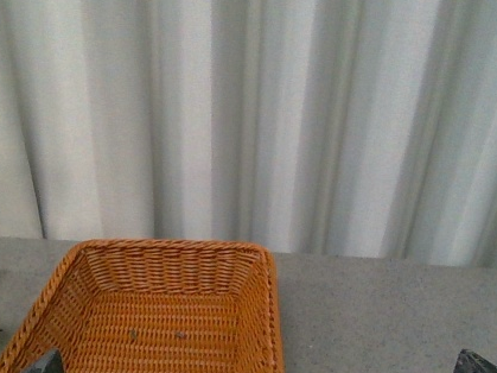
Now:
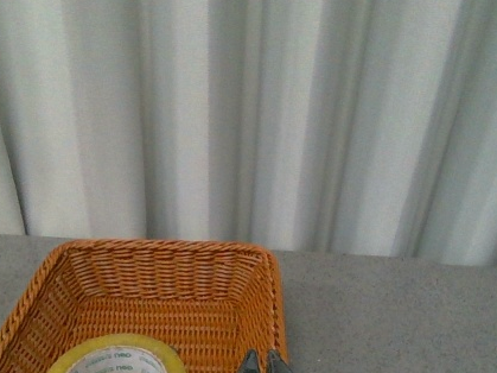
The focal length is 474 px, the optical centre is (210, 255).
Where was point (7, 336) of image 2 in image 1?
[34, 320]
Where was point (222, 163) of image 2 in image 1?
[224, 171]
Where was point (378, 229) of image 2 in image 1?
[368, 232]
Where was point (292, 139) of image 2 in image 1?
[287, 149]
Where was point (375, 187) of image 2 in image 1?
[364, 193]
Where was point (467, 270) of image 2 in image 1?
[451, 269]
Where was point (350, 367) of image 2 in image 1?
[339, 352]
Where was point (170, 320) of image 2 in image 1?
[176, 310]
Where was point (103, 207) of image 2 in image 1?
[115, 211]
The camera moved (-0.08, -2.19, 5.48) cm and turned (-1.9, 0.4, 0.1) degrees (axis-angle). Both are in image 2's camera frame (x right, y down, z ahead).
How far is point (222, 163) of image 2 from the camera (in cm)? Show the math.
Same point in image 1: (224, 171)
Lens distortion: small
Corrected for the turn = (224, 171) rotated by (1.9, -0.4, -0.1) degrees = (221, 155)
Parallax in y = 155 - 163 = -8 px, too small to triangulate
Depth ≈ 60.7 cm
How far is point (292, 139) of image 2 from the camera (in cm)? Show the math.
Same point in image 1: (287, 149)
Lens distortion: small
Corrected for the turn = (287, 149) rotated by (1.9, -0.4, -0.1) degrees = (284, 132)
Parallax in x = 284 - 292 = -8 px, too small to triangulate
Depth ≈ 57.8 cm
